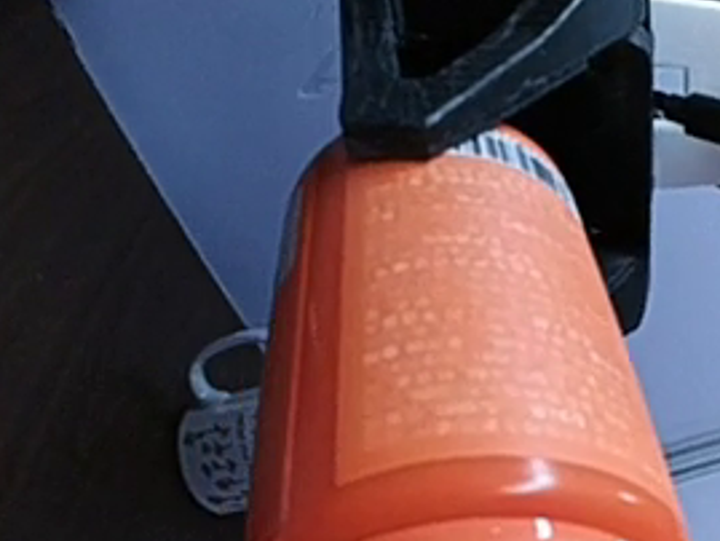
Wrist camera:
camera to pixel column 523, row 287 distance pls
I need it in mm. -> 108 millimetres from the camera.
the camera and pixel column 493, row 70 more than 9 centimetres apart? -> yes
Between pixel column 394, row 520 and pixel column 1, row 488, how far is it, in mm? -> Around 467 millimetres.
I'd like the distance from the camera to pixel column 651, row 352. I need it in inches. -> Roughly 33.5 inches.
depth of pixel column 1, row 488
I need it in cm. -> It's roughly 48.7 centimetres from the lens.
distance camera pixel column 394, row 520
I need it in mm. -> About 82 millimetres.
